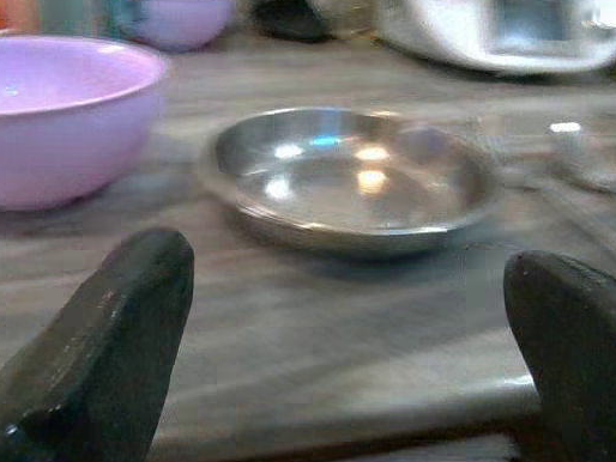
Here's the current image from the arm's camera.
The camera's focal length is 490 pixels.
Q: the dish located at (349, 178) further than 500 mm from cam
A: nope
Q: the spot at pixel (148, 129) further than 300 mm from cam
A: nope
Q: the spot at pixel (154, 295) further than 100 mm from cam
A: nope
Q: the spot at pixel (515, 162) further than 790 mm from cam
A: nope
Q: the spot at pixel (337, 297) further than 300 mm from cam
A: nope
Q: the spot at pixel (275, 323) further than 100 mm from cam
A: yep
